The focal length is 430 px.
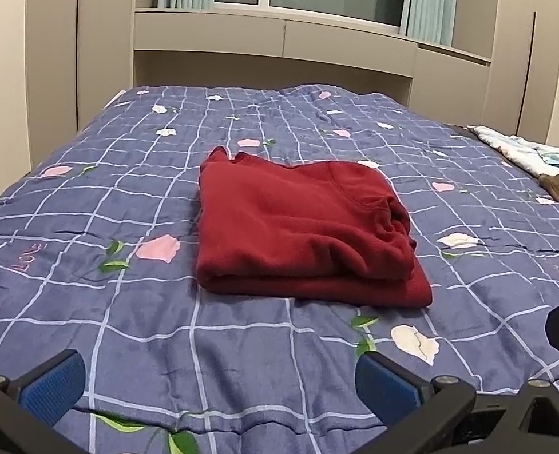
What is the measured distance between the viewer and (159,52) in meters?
1.924

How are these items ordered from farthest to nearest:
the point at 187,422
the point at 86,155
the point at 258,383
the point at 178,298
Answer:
the point at 86,155
the point at 178,298
the point at 258,383
the point at 187,422

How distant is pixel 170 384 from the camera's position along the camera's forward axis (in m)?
0.236

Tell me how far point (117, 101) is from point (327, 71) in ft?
3.973

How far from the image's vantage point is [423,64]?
1.990 metres

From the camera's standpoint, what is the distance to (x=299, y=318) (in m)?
0.308

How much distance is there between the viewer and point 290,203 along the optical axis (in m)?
0.408

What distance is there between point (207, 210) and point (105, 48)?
176.9 cm

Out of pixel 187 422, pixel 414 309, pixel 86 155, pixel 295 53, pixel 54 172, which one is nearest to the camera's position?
pixel 187 422

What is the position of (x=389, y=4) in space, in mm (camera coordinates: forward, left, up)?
(2542, -787, 1505)

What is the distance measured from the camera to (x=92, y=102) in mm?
1840

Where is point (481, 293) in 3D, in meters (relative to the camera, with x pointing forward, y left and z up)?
(0.381, -0.200, -0.061)

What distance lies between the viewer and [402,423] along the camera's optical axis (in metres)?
0.077

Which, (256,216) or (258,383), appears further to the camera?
(256,216)

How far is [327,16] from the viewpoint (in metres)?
2.465

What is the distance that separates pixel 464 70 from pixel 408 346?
2.152 m

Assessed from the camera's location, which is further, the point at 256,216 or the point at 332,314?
the point at 256,216

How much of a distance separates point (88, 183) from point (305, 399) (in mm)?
405

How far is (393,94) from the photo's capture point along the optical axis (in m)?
2.110

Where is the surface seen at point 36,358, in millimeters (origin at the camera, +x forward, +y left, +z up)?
(219, 146, -79)

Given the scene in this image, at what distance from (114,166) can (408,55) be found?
5.969ft

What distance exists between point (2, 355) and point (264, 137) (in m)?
0.686

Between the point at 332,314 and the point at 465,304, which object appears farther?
the point at 465,304
